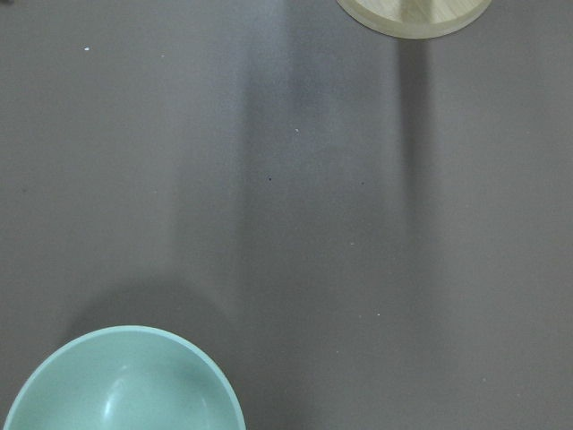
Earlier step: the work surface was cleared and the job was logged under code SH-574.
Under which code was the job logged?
SH-574
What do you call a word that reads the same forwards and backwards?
A palindrome
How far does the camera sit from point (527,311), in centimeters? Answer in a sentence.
It's about 29.4 centimetres away.
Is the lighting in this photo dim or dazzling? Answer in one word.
Dim
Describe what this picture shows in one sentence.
A teal bowl and a pale round object, both partly cut off by the frame, sit on a plain grey surface with soft shadows.
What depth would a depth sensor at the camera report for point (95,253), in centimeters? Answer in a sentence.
It's about 30.2 centimetres away.
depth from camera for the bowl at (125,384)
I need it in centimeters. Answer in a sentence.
It's roughly 28.0 centimetres from the lens.
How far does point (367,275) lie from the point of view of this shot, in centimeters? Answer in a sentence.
It's about 29.9 centimetres away.
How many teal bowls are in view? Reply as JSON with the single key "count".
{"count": 1}
